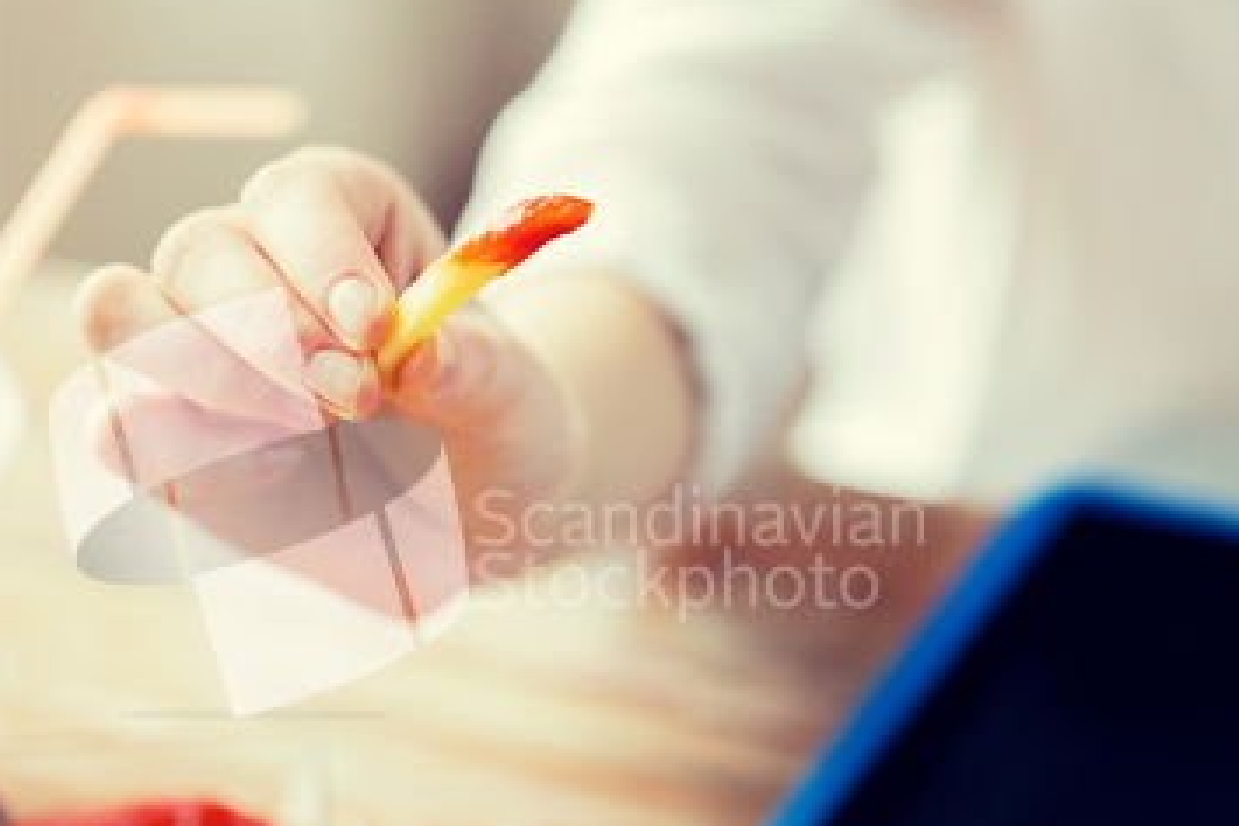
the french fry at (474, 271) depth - 38 cm
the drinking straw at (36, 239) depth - 46 cm
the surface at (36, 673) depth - 63 cm
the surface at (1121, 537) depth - 64 cm
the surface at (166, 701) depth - 62 cm
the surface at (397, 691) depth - 62 cm
